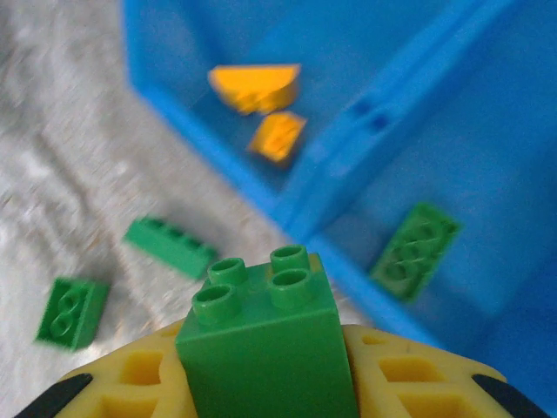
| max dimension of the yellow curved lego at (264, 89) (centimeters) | 6.3 |
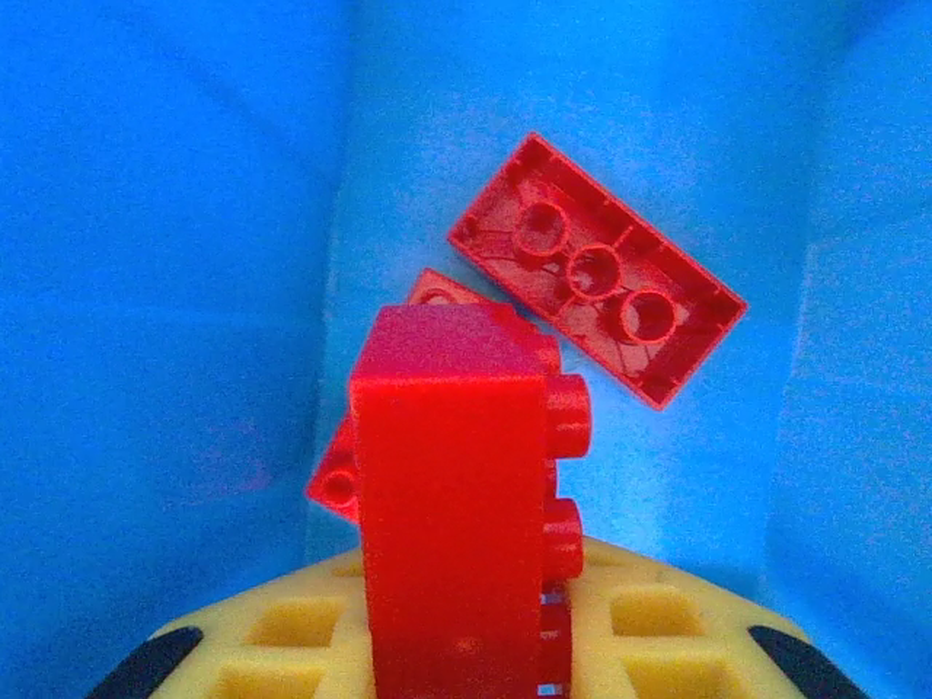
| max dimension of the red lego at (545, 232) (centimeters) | 6.3 |
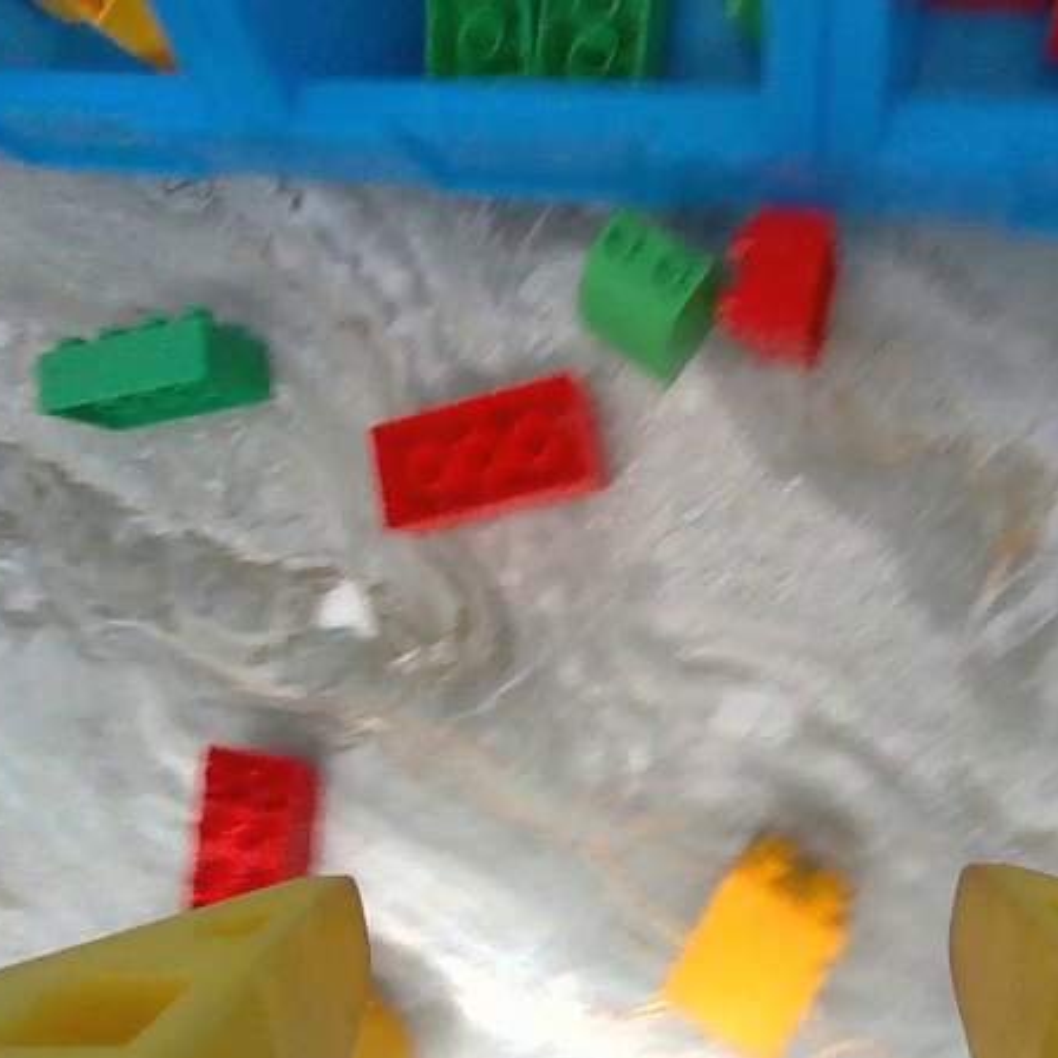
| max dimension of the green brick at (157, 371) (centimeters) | 7.1 |
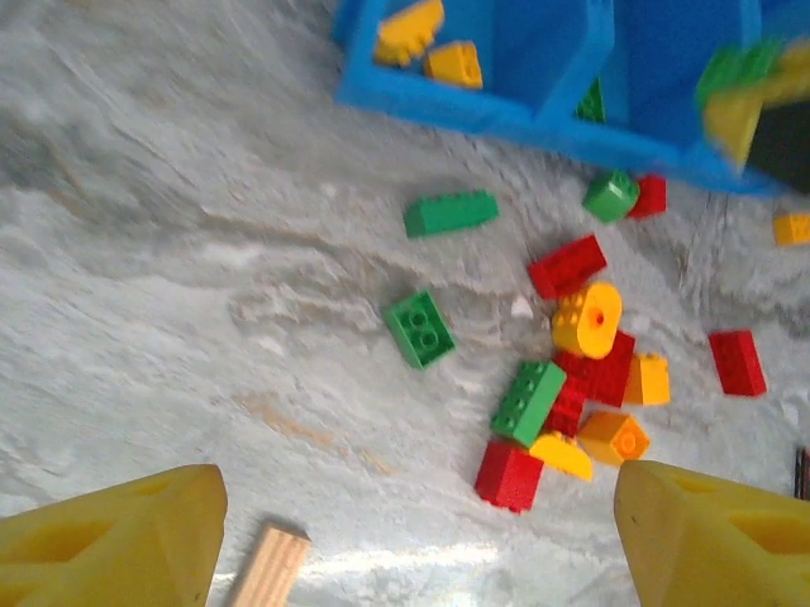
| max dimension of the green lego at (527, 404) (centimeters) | 6.4 |
